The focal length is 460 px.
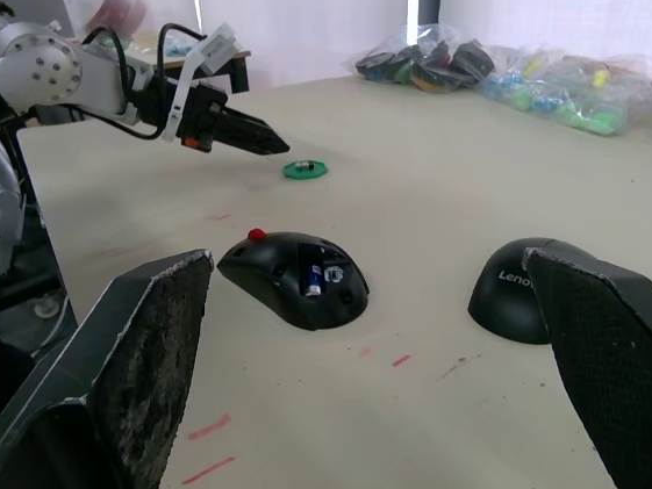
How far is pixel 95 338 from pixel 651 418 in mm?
78

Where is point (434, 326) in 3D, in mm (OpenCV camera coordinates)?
(61, 46, 258)

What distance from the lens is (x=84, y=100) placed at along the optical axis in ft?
1.27

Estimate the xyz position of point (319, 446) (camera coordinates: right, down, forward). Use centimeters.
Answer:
(-0.3, 8.3, 18.7)

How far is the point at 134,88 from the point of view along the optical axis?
406 millimetres

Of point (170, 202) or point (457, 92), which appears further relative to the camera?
point (457, 92)

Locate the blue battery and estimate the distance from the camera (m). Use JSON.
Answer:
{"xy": [314, 277], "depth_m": 0.274}

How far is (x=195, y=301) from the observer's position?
0.09 m

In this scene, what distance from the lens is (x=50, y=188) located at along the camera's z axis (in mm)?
446

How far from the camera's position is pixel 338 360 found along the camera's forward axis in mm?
235

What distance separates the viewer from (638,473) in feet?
0.22

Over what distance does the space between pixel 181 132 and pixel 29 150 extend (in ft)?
0.92

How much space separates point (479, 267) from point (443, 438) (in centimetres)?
14.9

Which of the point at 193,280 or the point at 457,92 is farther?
the point at 457,92

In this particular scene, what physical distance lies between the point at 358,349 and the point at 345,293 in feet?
0.13

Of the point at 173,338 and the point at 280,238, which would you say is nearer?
the point at 173,338

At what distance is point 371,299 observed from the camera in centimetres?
28.2

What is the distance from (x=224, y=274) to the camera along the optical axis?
12.02 inches
